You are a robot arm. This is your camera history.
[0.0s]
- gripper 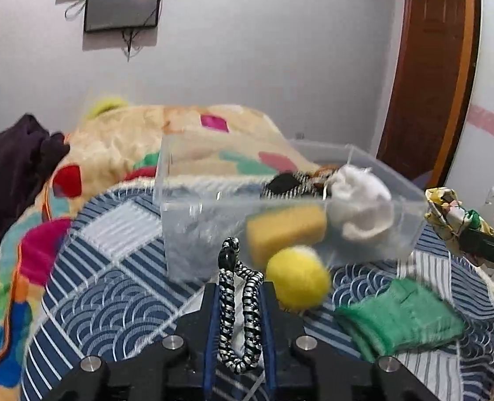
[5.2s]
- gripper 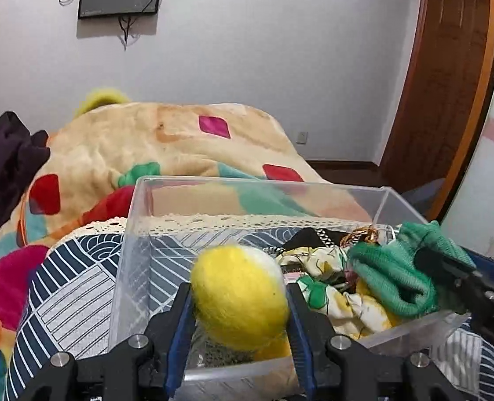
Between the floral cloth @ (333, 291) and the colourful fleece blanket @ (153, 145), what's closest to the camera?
the floral cloth
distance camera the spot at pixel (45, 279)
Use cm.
approximately 18.0 cm
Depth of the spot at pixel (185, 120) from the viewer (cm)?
approximately 67.0 cm
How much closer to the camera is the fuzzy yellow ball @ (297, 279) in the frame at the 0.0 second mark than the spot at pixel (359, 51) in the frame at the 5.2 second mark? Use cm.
143.4 cm
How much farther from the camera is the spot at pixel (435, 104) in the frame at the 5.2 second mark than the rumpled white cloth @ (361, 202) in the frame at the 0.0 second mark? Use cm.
135.8 cm
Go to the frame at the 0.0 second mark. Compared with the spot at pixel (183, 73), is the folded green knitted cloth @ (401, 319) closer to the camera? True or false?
true
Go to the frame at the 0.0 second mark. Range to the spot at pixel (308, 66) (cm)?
approximately 166.4 cm
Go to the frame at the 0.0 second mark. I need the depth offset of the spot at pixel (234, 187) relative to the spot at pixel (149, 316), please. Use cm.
approximately 18.5 cm
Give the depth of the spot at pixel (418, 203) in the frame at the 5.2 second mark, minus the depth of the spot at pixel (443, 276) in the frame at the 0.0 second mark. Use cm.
126.1 cm
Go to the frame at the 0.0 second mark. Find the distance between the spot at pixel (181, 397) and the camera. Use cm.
approximately 6.0 cm
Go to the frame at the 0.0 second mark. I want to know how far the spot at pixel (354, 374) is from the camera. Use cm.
approximately 6.0 cm
